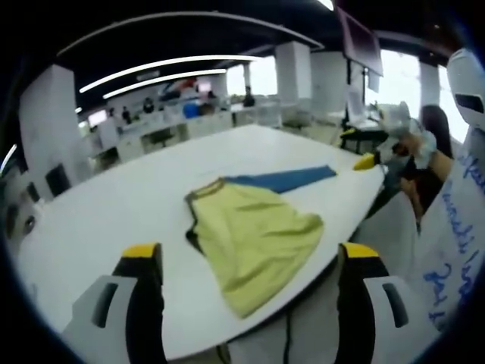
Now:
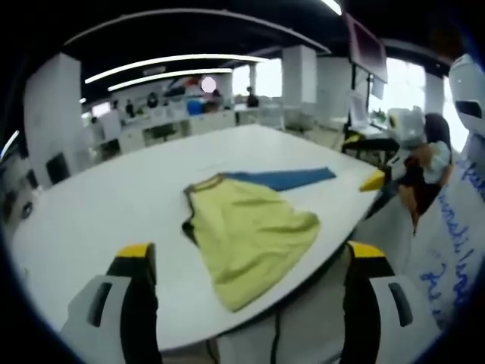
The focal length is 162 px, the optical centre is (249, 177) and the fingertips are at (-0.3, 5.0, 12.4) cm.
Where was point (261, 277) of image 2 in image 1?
[268, 282]
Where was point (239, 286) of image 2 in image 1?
[247, 292]
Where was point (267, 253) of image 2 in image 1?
[272, 258]
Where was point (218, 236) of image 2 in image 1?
[223, 243]
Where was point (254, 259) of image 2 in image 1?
[260, 265]
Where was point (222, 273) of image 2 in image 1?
[229, 280]
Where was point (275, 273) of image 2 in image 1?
[282, 277]
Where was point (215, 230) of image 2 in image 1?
[219, 237]
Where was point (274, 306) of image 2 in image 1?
[283, 310]
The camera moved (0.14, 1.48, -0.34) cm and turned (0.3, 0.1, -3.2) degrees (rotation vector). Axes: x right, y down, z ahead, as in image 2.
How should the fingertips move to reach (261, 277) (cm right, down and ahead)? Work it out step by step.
In image 1: (268, 282)
Lens distortion: too large to triangulate
Estimated depth ≈ 26.4 cm
Right of the camera ≈ 2.3 cm
Down from the camera ≈ 18.8 cm
From the fingertips = (right, down, depth) − fingertips = (2.3, 18.8, 26.4) − (-0.3, 5.0, 12.4) = (2.6, 13.8, 14.0) cm
Would the fingertips close on that exact spot? no
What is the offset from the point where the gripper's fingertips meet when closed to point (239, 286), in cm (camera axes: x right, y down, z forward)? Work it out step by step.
In image 1: (247, 292)
Lens distortion: too large to triangulate
Estimated depth ≈ 24.6 cm
Right of the camera ≈ -1.7 cm
Down from the camera ≈ 19.7 cm
From the fingertips = (right, down, depth) − fingertips = (-1.7, 19.7, 24.6) − (-0.3, 5.0, 12.4) = (-1.4, 14.7, 12.2) cm
Would the fingertips close on that exact spot? no
